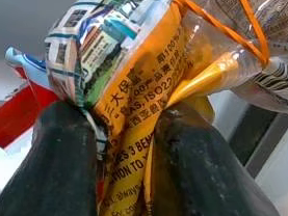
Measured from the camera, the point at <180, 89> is 3 in away.
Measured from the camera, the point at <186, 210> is 3 in away.
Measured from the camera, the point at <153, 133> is 3 in away.
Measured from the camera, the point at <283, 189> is 7 in away.
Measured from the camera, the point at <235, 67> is 4 in away.
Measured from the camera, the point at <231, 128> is 8 in away.
